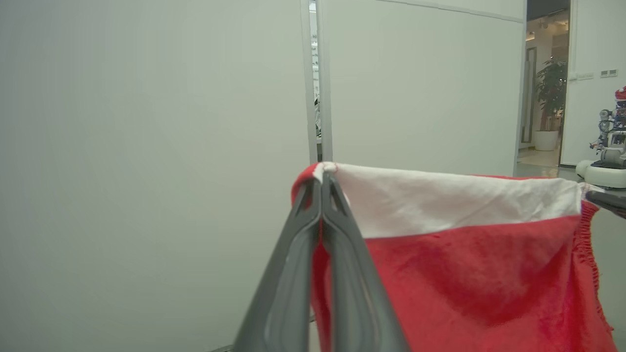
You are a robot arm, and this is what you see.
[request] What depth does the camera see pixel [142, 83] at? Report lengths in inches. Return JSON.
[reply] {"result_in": 24.6}
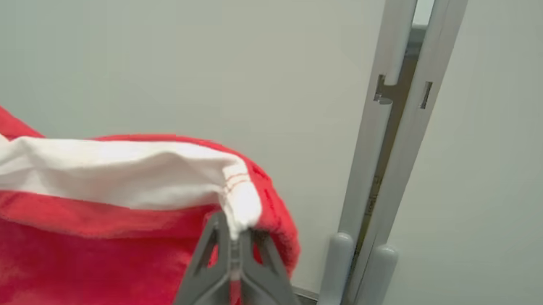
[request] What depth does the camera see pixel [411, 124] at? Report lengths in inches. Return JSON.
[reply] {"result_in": 19.6}
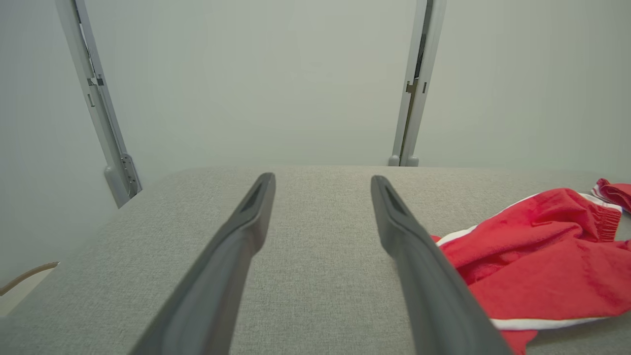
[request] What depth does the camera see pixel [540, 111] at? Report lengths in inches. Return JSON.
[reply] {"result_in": 31.7}
